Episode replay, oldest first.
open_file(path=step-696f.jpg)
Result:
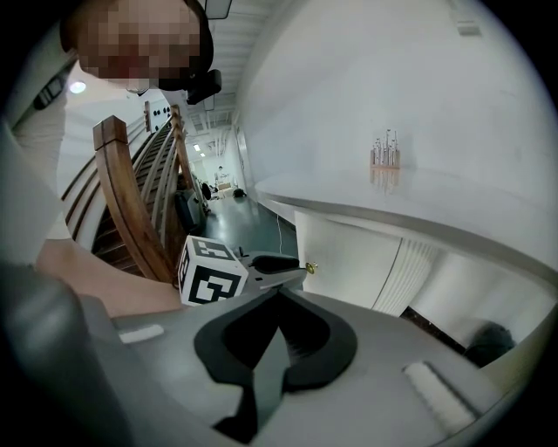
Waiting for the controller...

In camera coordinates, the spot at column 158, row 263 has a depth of 66 centimeters.
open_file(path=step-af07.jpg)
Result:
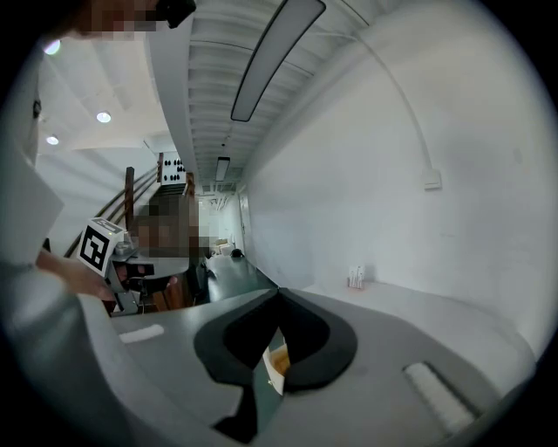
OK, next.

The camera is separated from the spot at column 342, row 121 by 77 centimeters.
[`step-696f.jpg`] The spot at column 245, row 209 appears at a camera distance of 283 centimeters.
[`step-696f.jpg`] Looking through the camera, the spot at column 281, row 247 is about 139 centimeters away.
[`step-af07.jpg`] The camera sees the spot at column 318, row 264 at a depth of 120 centimeters.
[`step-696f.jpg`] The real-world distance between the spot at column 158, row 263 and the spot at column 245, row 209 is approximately 225 centimeters.
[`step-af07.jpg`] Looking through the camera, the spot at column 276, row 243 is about 196 centimeters away.
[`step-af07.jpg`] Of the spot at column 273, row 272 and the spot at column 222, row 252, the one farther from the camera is the spot at column 222, row 252.
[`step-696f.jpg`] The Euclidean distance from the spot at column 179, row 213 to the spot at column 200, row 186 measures 186 centimeters.
